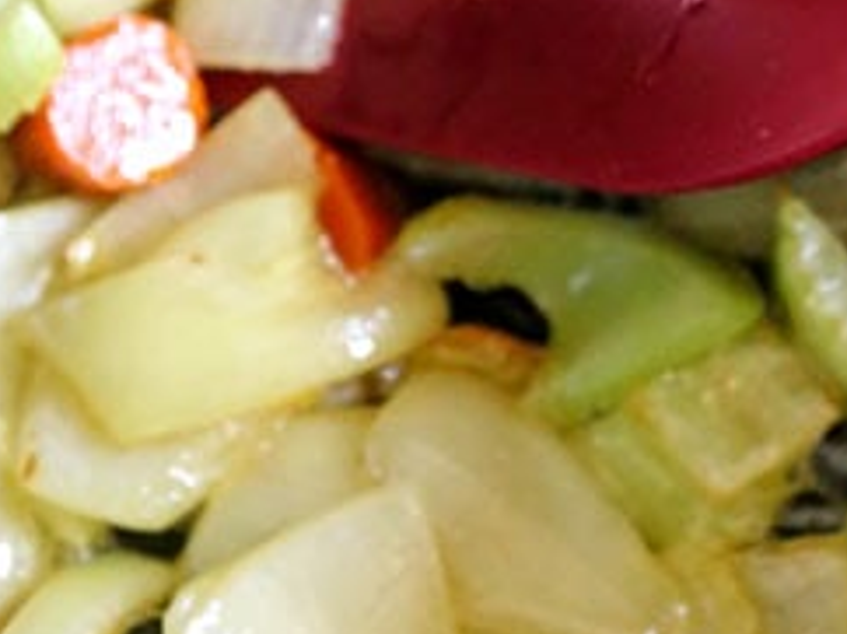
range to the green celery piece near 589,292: 419 mm.
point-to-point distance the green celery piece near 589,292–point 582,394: 10 mm.
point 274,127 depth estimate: 424 mm.
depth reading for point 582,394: 414 mm.
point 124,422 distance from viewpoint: 410 mm.
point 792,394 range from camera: 417 mm.
